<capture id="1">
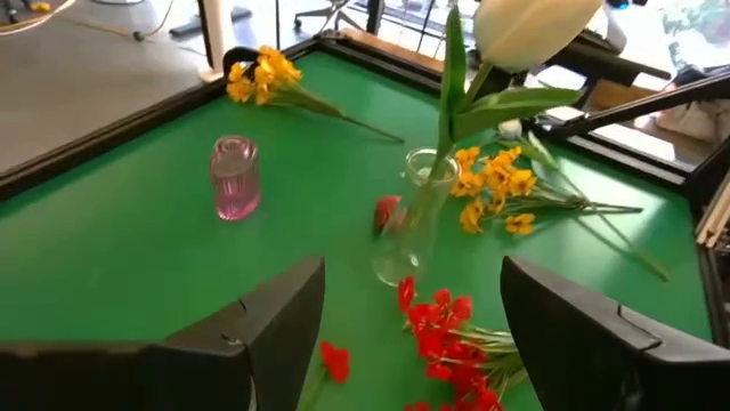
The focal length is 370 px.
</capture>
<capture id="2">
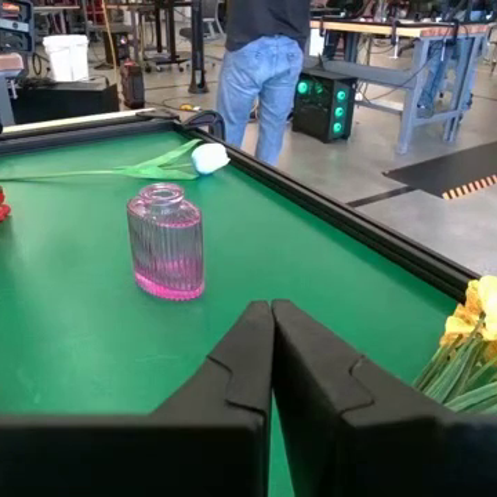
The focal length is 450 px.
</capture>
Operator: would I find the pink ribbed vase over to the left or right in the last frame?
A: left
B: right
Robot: A
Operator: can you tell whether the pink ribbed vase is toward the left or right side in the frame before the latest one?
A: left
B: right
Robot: A
